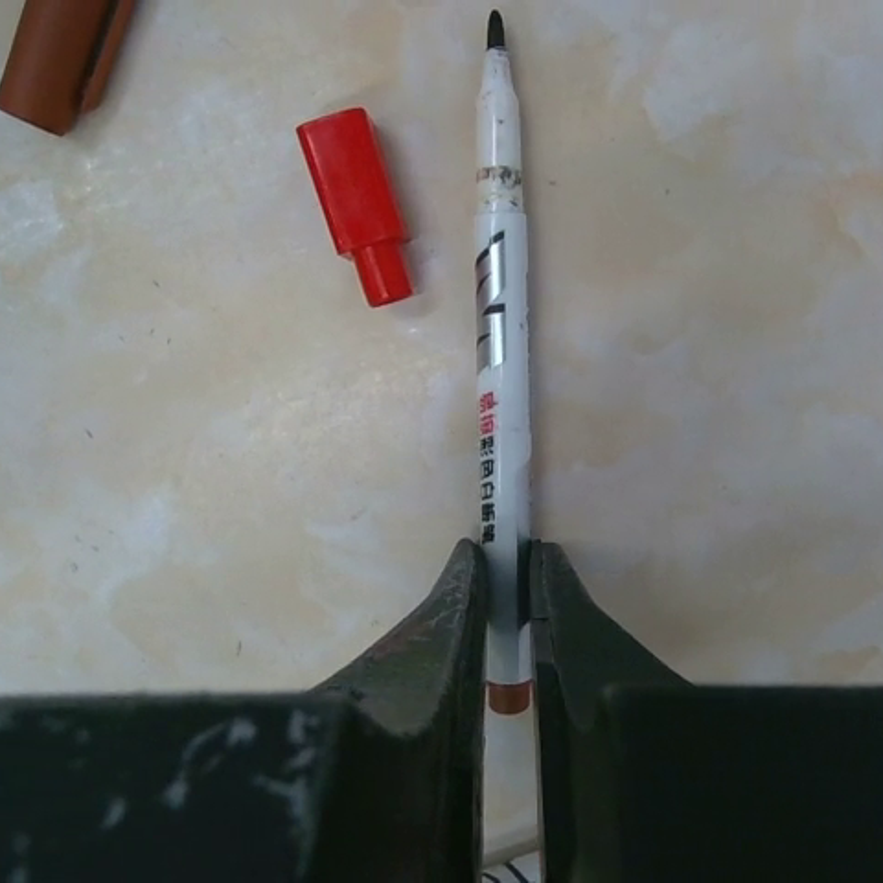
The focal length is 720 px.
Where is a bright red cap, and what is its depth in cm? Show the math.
Location: (341, 148)
Opposite edges: (330, 116), (390, 302)
Size in pixels = sqrt((390 - 330)**2 + (302 - 116)**2) = 195 px
Real size ~ 3.3 cm
Depth = focal length * real size / size in pixels = 720 * 3.3 / 195 = 12.2 cm
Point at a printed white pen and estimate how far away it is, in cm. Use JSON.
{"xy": [501, 221], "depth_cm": 13.4}
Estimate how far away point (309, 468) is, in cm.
14.7
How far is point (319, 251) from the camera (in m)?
0.140
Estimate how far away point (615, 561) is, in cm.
15.3
